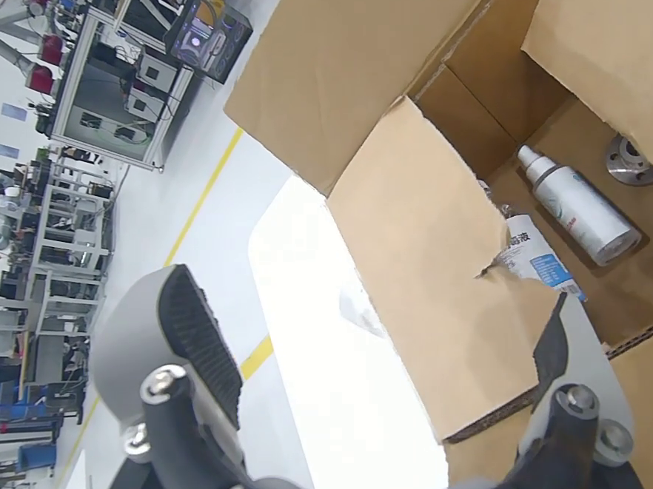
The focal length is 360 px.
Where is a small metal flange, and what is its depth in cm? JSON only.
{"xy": [630, 162], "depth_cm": 28.6}
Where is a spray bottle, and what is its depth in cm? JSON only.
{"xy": [579, 208], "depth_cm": 28.5}
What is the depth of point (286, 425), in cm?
154.3
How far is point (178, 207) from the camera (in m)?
2.91
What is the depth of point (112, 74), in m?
2.98
